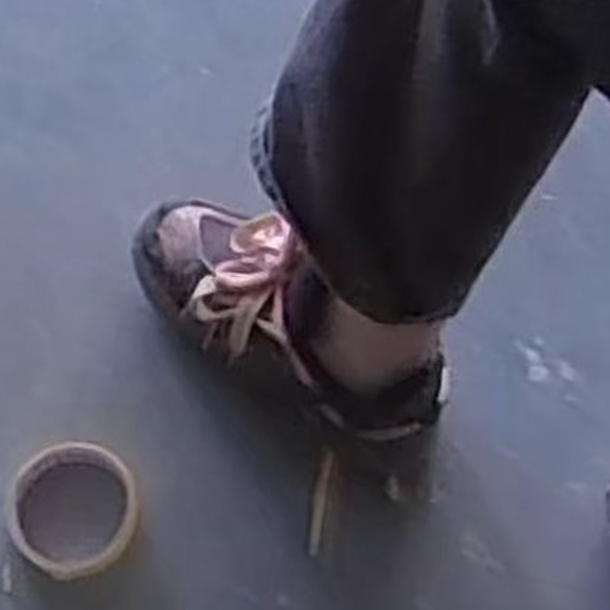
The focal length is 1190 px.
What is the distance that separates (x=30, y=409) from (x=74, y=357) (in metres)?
0.049

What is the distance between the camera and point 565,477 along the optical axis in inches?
34.39

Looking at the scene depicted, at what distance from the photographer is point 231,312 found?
0.792m

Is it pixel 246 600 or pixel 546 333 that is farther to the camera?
pixel 546 333

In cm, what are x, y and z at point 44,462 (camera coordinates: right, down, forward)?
(-17.9, 10.7, 81.5)

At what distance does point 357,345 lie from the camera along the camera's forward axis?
30.68 inches

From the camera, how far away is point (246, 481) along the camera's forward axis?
843 mm

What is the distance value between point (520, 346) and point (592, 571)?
0.165 m

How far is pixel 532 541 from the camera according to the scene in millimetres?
854

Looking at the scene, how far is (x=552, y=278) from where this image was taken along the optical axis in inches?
36.71

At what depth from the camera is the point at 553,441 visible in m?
0.883

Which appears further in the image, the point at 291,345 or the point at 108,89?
the point at 108,89

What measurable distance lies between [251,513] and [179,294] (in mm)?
160

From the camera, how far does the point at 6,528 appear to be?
79.7 cm

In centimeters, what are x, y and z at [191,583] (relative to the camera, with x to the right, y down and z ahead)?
(-7.8, 18.8, 82.1)

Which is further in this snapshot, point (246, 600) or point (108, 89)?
point (108, 89)

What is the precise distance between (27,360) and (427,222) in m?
0.346

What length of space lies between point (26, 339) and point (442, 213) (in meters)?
0.358

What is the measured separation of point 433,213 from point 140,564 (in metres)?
0.330

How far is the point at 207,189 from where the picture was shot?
3.024 feet

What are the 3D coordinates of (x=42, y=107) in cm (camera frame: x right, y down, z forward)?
(-21.8, -16.4, 96.6)
